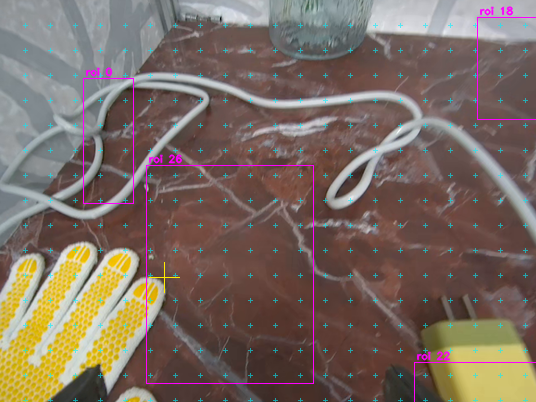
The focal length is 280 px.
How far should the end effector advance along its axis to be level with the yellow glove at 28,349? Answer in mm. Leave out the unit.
68
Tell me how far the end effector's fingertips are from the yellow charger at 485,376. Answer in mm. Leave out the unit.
135
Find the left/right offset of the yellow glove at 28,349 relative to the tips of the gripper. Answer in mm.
144 left
